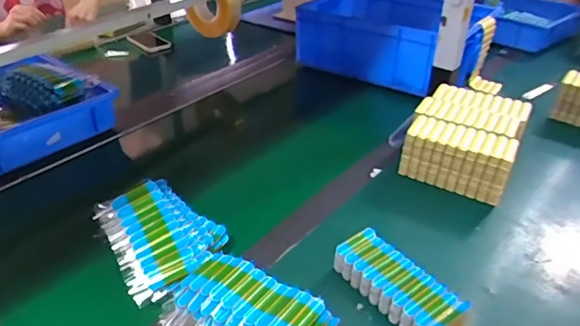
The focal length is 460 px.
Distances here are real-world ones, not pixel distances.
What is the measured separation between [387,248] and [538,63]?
1.042 m

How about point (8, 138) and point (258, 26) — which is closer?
point (8, 138)

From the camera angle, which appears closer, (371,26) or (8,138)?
(8,138)

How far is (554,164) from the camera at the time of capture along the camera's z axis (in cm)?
87.6

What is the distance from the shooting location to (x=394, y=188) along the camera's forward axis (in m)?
0.776

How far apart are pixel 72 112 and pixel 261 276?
1.706ft

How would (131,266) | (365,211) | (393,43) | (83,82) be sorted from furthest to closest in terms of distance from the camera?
1. (393,43)
2. (83,82)
3. (365,211)
4. (131,266)

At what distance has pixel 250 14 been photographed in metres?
1.700

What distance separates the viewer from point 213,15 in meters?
1.111

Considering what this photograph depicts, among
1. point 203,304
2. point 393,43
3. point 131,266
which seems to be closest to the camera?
point 203,304

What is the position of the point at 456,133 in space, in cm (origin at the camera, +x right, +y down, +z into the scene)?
(28.0, -5.0, 78.9)

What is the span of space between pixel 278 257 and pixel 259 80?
74.7cm

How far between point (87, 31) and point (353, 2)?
0.770 meters

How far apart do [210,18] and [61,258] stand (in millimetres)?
648

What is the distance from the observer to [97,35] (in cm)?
125.9

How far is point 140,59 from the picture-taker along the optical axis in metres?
1.469

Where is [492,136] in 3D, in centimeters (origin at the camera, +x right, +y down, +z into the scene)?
(32.2, -4.3, 75.1)

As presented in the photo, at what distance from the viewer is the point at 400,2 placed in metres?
1.308

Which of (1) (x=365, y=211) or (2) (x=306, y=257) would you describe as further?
(1) (x=365, y=211)

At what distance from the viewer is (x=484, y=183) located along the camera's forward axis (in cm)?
72.9

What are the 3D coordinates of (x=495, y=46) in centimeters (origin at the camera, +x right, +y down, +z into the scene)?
(60.2, -34.3, 137.7)

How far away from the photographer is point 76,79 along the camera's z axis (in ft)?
2.896

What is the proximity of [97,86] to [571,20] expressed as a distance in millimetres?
1394
